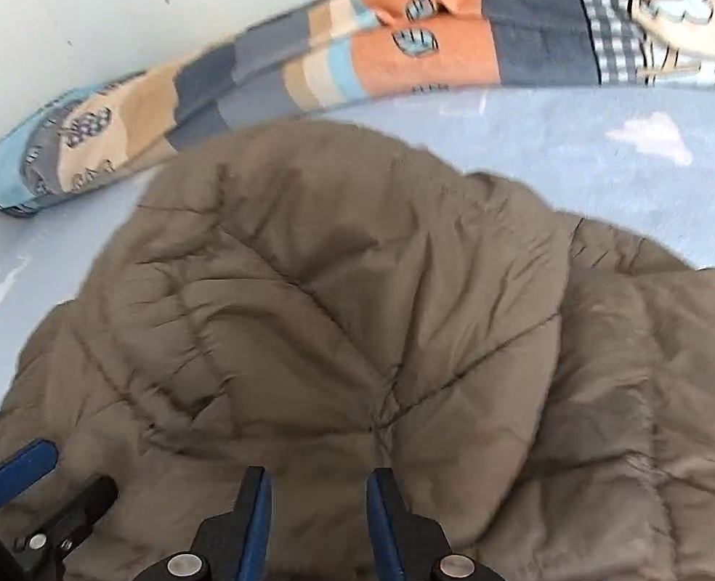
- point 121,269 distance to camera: 8 in
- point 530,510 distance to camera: 5 in
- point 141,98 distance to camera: 24 in
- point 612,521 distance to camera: 4 in
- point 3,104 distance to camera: 31 in
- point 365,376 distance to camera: 6 in
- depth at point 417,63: 19 in
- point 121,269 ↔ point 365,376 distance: 6 in
